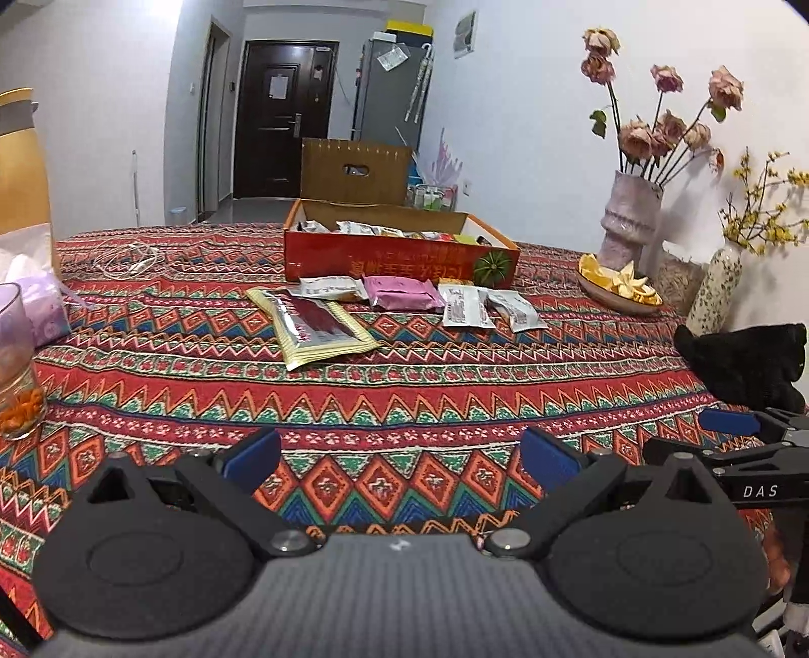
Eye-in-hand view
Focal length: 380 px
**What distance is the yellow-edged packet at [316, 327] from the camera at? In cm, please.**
Looks like 36.6cm.

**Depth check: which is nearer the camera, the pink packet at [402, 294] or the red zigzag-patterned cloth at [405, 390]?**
The red zigzag-patterned cloth is in front.

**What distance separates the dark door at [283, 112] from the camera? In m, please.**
I'd estimate 3.882m.

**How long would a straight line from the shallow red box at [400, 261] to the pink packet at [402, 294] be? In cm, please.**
My estimate is 6.9cm.

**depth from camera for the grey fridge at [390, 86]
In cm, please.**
Close to 257.4cm.

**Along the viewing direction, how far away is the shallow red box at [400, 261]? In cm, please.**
49.0cm from the camera.

